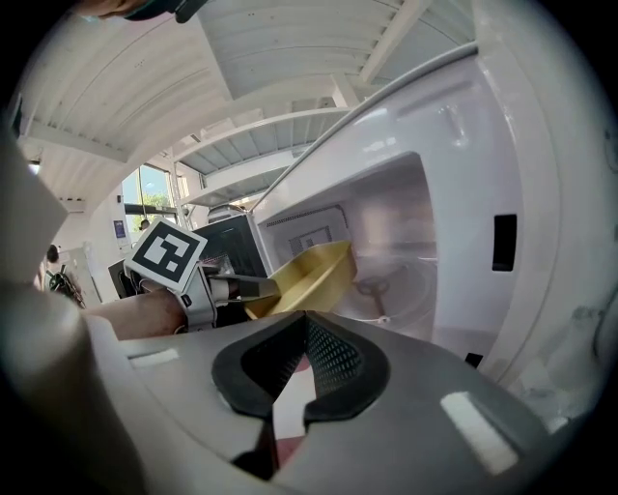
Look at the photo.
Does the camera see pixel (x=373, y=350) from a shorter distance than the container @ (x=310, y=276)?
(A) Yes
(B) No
(A) Yes
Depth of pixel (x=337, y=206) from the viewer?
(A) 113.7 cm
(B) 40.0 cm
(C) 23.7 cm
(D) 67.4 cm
(B) 40.0 cm
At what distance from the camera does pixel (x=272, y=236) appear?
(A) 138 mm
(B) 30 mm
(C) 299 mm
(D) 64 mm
(C) 299 mm
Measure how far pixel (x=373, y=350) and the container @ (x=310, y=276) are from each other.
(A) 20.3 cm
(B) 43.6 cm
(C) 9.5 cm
(A) 20.3 cm
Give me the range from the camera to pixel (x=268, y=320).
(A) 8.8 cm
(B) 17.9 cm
(A) 8.8 cm
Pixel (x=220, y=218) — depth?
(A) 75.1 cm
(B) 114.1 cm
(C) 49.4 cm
(B) 114.1 cm
